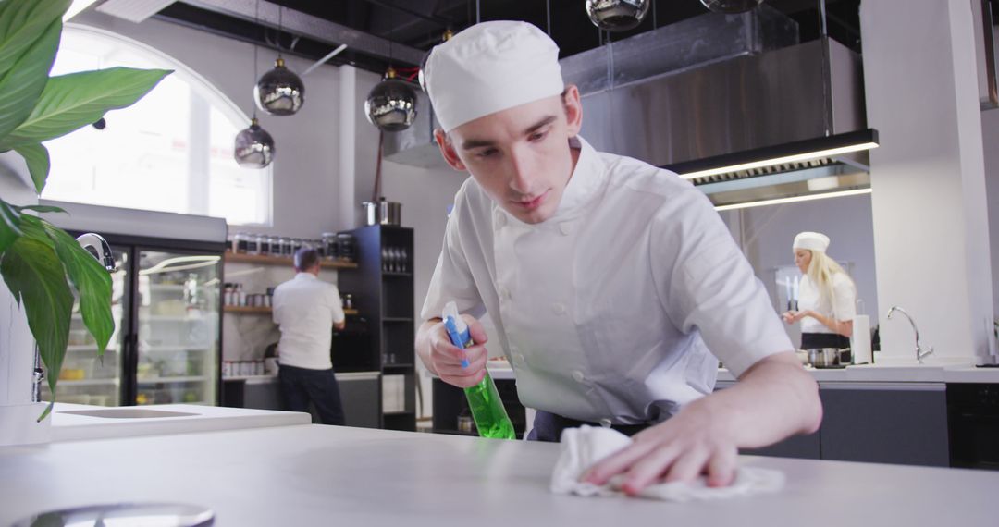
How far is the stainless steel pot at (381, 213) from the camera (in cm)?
721.5
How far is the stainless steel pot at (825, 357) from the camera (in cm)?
366.2
